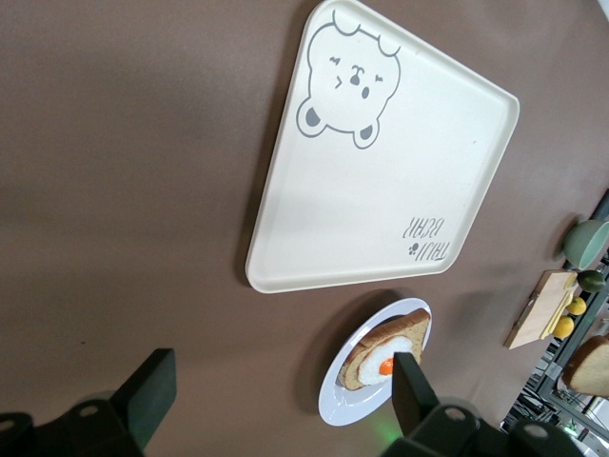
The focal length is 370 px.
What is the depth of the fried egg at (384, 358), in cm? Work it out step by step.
Actual size ≈ 8.9 cm
Edge pixels: (364, 384), (403, 336)
Apparent size = √((403 - 364)² + (384 - 336)²) = 62 px
Depth = focal length × actual size / apparent size = 370 × 8.9 / 62 = 53.1 cm
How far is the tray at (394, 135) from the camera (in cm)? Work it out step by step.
Actual size ≈ 27.1 cm
Edge pixels: (358, 281), (419, 39)
Apparent size = √((419 - 358)² + (281 - 39)²) = 250 px
Depth = focal length × actual size / apparent size = 370 × 27.1 / 250 = 40.1 cm
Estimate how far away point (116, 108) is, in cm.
23.3
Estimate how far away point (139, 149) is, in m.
0.252
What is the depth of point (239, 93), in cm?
27.6
